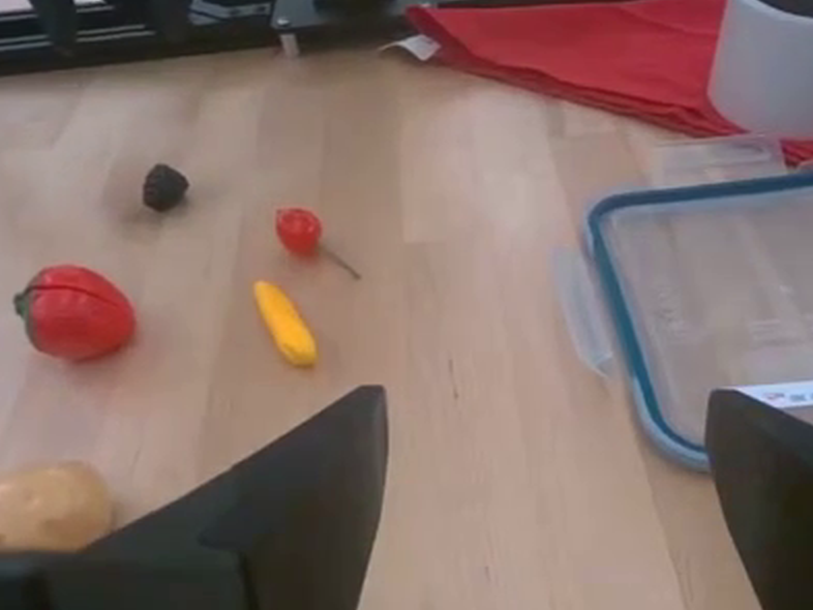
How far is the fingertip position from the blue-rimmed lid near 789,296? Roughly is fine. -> 259 mm.
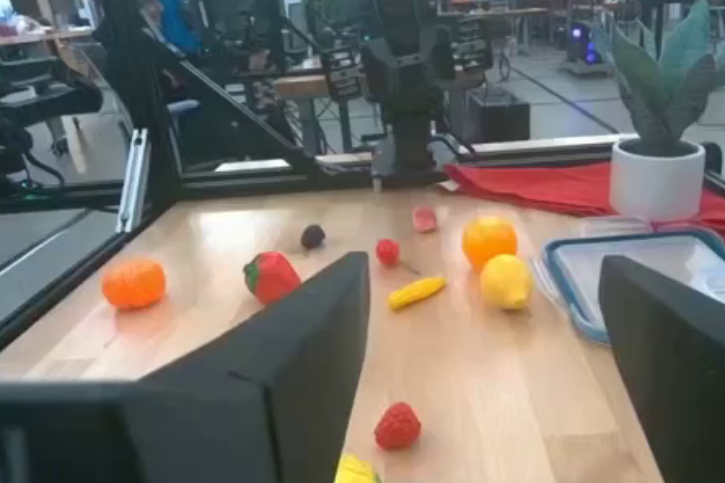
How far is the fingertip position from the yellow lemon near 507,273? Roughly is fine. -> 330 mm.
